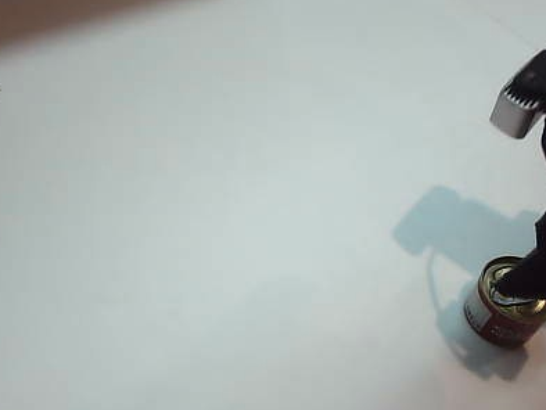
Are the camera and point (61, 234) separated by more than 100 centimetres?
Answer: no
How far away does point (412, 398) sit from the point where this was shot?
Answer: 41.3 centimetres
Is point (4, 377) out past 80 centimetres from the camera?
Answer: no
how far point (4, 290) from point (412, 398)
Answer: 28.5 centimetres
